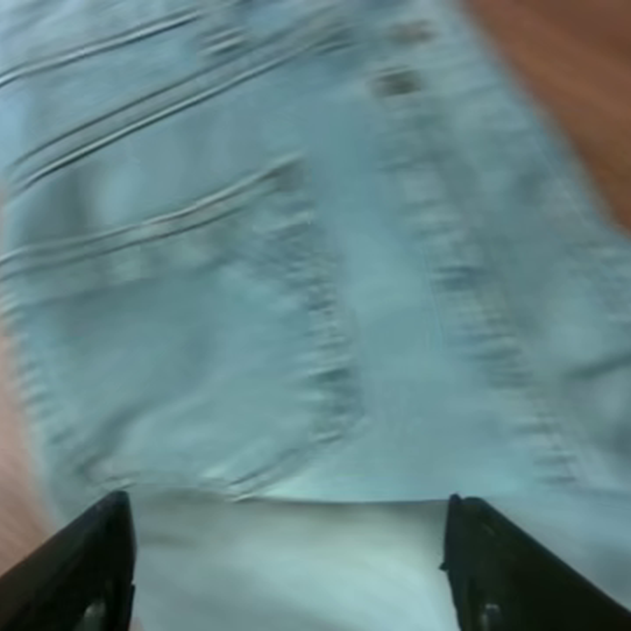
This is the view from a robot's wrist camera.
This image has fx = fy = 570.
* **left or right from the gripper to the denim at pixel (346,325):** right
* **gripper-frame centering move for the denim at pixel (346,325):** right by 18 mm and down by 35 mm
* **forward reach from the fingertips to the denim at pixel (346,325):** 150 mm
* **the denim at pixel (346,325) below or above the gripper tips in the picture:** above
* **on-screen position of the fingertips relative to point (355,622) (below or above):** above
